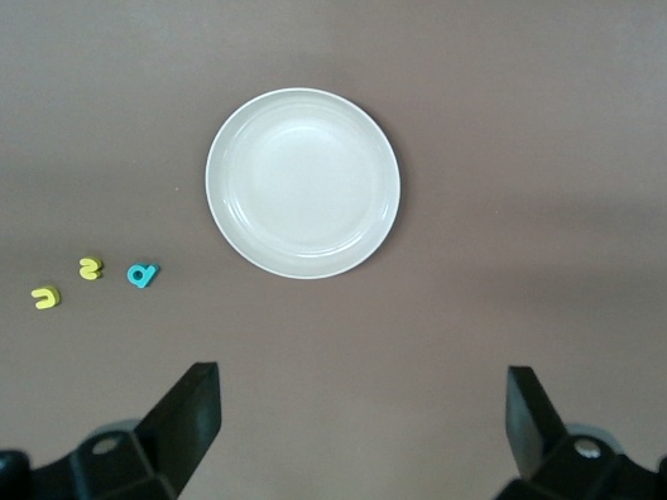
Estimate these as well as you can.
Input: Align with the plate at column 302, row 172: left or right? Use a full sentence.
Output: With respect to the fingers, the plate at column 302, row 172 is located on the left.
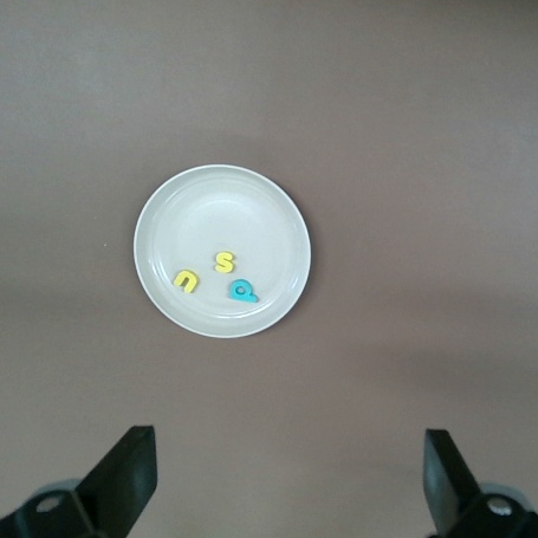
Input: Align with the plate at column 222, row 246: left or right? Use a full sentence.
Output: With respect to the fingers, the plate at column 222, row 246 is located on the left.
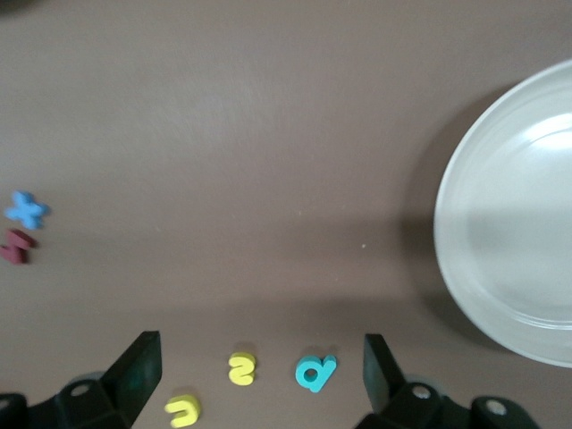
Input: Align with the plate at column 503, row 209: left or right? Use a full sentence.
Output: With respect to the fingers, the plate at column 503, row 209 is located on the right.
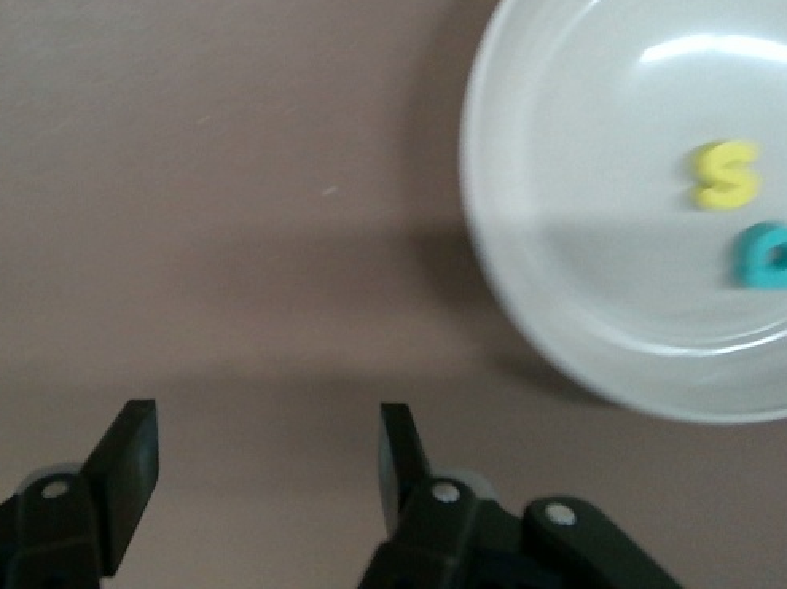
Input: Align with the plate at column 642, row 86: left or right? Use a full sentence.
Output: With respect to the fingers, the plate at column 642, row 86 is located on the right.
